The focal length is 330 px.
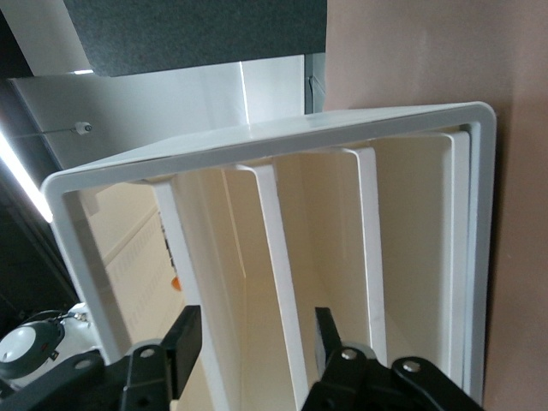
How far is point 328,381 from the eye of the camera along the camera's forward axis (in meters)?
0.094

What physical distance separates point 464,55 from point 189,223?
0.785ft

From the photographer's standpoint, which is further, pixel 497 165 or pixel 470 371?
pixel 470 371

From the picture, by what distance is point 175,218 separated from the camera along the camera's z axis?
21.7 cm

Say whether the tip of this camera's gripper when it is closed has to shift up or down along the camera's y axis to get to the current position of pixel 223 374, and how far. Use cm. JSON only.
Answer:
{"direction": "down", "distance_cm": 7.1}

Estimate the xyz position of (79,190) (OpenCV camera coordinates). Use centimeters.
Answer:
(-12.9, -1.2, 21.4)

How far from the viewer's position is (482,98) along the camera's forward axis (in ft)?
0.767

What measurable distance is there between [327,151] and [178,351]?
0.480 ft

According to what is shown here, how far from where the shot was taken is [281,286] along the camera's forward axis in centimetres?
23.9

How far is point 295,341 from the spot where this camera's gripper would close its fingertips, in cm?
10.2

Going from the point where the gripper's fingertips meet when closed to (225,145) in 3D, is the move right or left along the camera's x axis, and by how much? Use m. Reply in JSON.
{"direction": "left", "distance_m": 0.021}

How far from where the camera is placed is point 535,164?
198 mm

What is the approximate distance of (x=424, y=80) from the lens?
0.302m

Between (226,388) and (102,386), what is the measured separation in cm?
19.1

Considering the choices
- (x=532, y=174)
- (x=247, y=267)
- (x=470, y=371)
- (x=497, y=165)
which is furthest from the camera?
(x=247, y=267)

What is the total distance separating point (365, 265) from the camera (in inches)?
9.57

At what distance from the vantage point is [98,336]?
233 millimetres

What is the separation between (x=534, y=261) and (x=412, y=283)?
0.121 metres

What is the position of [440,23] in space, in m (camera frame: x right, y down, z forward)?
(0.133, -0.151, 0.267)

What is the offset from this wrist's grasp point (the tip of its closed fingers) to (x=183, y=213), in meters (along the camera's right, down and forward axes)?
(-0.054, -0.059, 0.066)

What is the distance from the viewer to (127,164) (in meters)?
0.200

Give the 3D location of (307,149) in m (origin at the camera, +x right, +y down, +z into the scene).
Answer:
(0.019, -0.037, 0.204)

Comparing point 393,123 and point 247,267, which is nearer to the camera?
point 393,123

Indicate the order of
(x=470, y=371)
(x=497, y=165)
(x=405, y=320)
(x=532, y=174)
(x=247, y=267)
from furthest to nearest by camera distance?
(x=247, y=267) > (x=405, y=320) > (x=470, y=371) > (x=497, y=165) > (x=532, y=174)

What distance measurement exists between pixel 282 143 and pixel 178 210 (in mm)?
81

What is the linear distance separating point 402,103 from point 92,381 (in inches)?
13.94

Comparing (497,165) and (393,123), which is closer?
(393,123)
